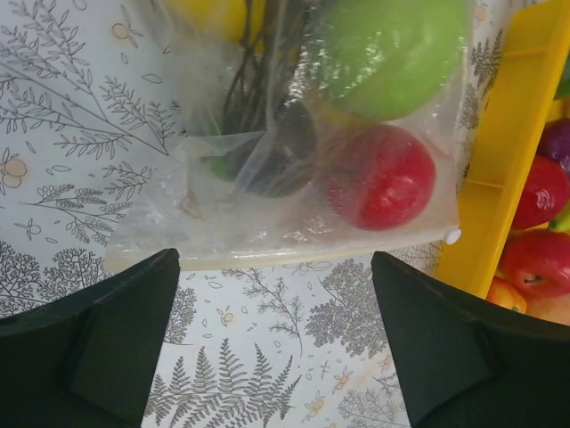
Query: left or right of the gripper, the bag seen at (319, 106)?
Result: I'm going with right.
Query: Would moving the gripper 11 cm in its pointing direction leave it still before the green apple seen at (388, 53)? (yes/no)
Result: no
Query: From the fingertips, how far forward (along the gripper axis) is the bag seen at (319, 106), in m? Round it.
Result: 0.05 m or so.
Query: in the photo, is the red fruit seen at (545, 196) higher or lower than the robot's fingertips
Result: The red fruit seen at (545, 196) is higher in the photo.
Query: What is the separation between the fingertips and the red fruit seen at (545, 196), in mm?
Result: 306 mm in a straight line.
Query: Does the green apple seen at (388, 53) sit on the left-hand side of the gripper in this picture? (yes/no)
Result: no
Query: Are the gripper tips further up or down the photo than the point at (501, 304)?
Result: In the photo, the gripper tips appear further up.
